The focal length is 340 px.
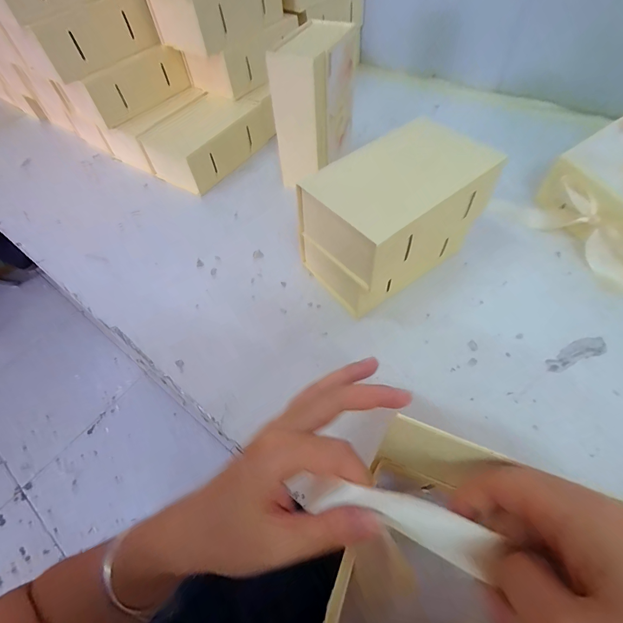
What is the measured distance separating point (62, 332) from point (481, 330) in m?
1.408

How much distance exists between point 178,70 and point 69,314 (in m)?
1.091

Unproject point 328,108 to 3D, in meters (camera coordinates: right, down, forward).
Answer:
(0.020, -0.239, 0.401)

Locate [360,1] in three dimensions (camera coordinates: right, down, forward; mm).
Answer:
(88, -561, 621)

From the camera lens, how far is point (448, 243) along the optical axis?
365mm

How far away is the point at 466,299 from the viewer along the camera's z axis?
36.4cm

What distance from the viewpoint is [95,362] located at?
1145mm

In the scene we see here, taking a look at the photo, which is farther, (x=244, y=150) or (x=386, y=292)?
(x=244, y=150)

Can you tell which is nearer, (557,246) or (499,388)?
(499,388)

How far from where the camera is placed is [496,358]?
0.324 m

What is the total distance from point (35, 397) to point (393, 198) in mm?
1348

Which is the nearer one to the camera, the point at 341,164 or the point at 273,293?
the point at 341,164

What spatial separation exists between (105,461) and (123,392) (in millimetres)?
211

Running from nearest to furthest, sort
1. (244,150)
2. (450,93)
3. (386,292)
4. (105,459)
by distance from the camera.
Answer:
(386,292), (244,150), (450,93), (105,459)

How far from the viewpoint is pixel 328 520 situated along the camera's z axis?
16.0 cm

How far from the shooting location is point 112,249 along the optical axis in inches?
17.26

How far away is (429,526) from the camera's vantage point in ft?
0.503

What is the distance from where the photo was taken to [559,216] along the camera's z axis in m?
0.404

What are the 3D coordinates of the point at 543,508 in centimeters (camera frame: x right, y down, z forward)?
(8.6, 7.4, 12.5)

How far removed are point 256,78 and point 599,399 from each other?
60.3cm

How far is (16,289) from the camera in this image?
4.376ft

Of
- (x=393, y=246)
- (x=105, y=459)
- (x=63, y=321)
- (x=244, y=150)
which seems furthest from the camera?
(x=63, y=321)

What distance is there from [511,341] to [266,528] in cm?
29.0
